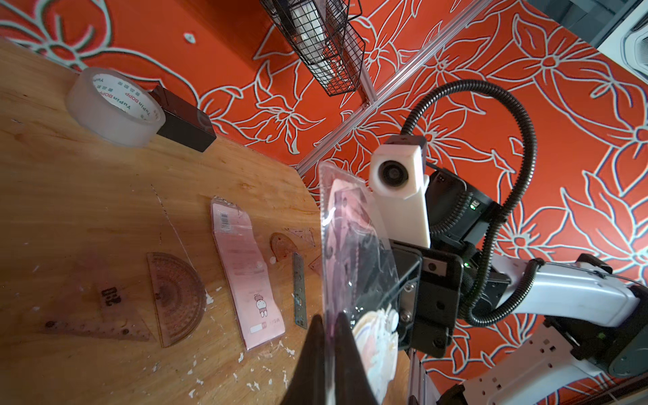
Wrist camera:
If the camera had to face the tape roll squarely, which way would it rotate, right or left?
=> left
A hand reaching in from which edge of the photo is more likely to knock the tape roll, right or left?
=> left
